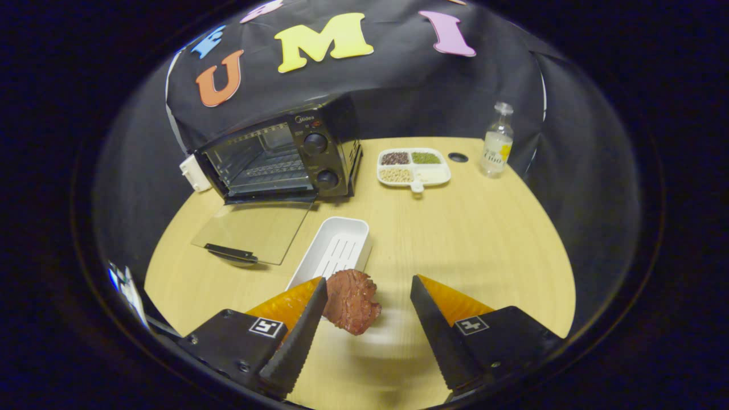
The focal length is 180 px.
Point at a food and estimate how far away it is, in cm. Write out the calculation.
Pixel: (393, 175)
Endpoints: (380, 175), (412, 175)
Size in the image = 412 - 380 = 32 px
True size ≈ 6.7 cm
Depth = focal length · true size / size in the image = 180 · 6.7 / 32 = 37.7 cm
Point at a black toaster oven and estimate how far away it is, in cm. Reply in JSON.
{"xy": [285, 158], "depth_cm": 46.1}
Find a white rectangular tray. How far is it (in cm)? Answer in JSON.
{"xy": [338, 252], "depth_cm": 26.0}
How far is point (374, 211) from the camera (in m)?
0.330
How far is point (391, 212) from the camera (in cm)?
32.4
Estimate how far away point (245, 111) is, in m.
0.529
